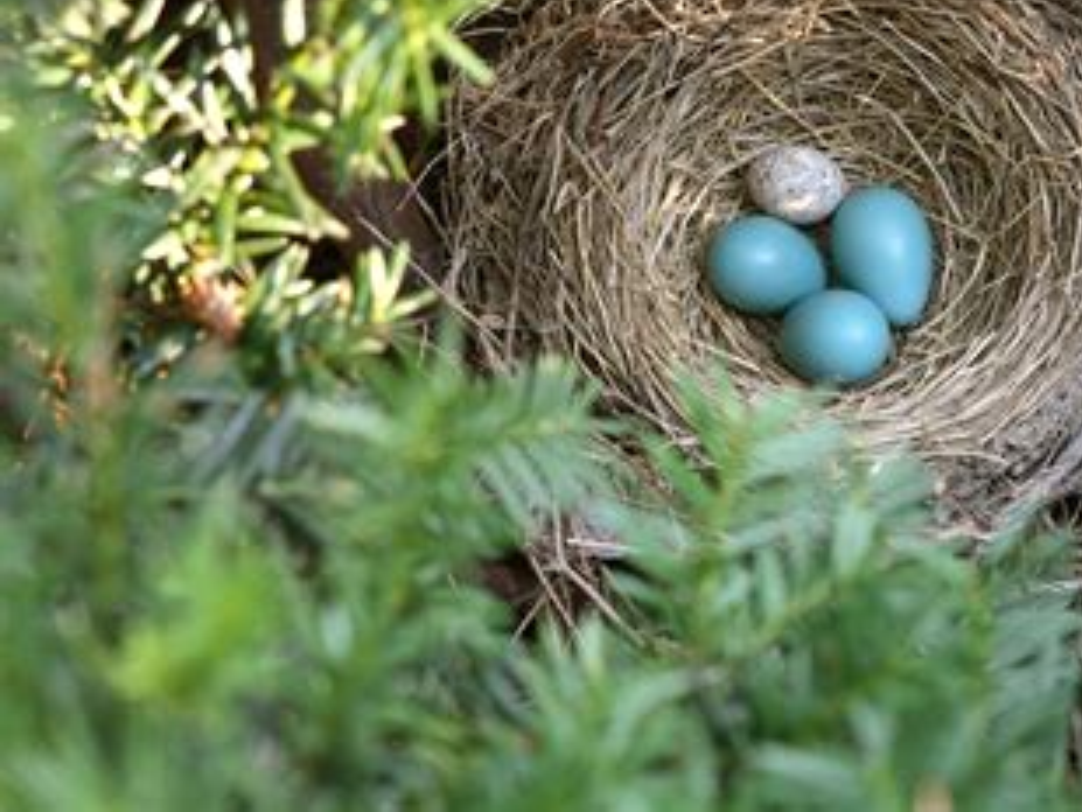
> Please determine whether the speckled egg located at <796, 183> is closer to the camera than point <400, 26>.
Nope.
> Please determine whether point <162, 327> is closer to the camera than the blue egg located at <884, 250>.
Yep.
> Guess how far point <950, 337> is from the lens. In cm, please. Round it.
Around 63 centimeters.
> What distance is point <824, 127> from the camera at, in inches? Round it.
Around 25 inches.
